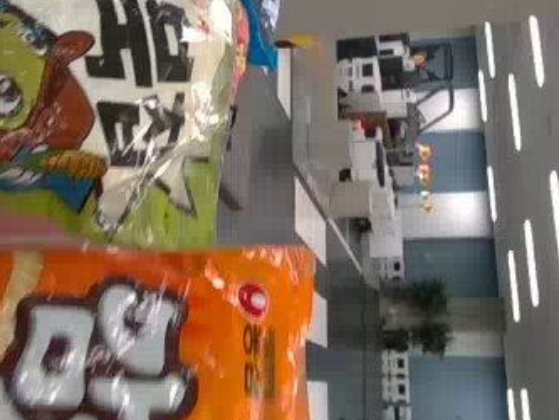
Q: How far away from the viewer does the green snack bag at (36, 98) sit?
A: 228 mm
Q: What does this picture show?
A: It shows colourful snack bags close to the camera, with a large room lit by strip lights seen sideways behind them.
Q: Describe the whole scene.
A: Shiny snack bags fill the left side of the view, one orange and another green and white with a cartoon character. Behind them is a large indoor room that appears turned sideways, with blue-grey and white walls, light-coloured furniture or equipment, and a plant. Rows of bright strip lights run along the ceiling on the right.
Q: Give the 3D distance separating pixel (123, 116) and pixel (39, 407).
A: 110 mm
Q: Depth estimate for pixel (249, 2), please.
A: 1542 mm
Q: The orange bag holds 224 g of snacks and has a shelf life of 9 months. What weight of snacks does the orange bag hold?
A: The orange bag holds 224 g of snacks.
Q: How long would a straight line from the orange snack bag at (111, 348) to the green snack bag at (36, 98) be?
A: 92 mm
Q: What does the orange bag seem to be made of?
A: It seems to be made of shiny plastic film.
